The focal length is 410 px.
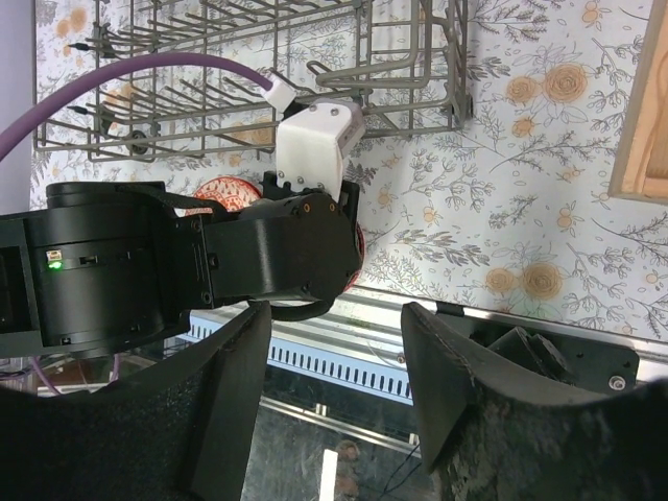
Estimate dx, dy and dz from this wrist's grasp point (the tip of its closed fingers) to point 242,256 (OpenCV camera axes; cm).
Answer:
(-4.8, -2.0, 5.5)

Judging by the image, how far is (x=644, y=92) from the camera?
35.2 centimetres

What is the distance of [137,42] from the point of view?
62.0cm

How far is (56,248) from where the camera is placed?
0.181 metres

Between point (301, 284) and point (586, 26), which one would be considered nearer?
point (301, 284)

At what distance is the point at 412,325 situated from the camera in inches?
5.07

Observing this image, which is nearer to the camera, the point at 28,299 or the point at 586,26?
the point at 28,299

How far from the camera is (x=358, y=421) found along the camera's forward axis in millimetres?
522

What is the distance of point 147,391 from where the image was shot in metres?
0.067

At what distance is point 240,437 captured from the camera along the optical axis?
0.105 metres

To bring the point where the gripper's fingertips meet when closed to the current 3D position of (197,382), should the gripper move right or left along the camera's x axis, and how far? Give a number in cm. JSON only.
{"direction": "left", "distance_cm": 2.6}

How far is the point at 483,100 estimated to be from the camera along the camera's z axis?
44.6 centimetres

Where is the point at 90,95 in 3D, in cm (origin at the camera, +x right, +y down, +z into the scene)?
(-41.8, -27.3, 67.7)

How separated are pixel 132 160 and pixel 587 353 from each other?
674mm

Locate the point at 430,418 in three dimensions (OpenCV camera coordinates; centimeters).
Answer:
(2.3, 4.1, 10.6)

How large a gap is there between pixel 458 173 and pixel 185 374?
430 millimetres

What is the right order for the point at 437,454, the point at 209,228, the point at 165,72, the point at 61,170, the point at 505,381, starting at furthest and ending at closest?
1. the point at 61,170
2. the point at 165,72
3. the point at 209,228
4. the point at 437,454
5. the point at 505,381

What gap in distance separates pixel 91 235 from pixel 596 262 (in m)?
0.440

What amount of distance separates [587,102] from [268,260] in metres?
0.387

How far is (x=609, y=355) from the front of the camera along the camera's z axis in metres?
0.405

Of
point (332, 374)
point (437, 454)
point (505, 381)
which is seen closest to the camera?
point (505, 381)

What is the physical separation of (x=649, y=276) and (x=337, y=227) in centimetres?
35.2

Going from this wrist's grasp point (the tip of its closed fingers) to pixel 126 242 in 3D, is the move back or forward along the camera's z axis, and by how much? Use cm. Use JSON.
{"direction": "forward", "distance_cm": 4.5}

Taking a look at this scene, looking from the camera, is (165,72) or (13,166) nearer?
(165,72)

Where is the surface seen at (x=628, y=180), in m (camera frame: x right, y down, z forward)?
(0.251, -0.069, 0.357)

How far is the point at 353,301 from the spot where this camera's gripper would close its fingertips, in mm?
367

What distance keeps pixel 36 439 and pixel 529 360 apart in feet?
1.050
